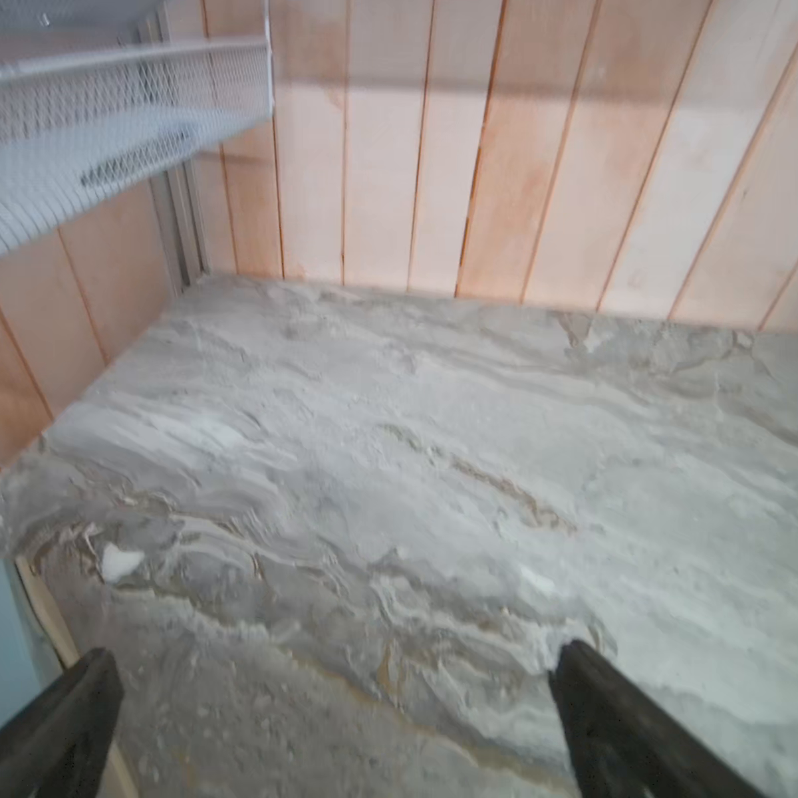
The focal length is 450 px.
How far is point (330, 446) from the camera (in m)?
0.278
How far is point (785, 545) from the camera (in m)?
0.224
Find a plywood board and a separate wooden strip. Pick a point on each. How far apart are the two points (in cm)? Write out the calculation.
Plywood board: pixel (645, 34), depth ~ 31.4 cm
Separate wooden strip: pixel (751, 31), depth ~ 30.2 cm
Offset across the image ~ 6.4 cm
Depth offset = 31.4 - 30.2 = 1.2 cm
Straight-line distance = sqrt(offset across the image**2 + depth offset**2) = sqrt(6.4**2 + 1.2**2) = 6.5 cm
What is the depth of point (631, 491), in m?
0.250
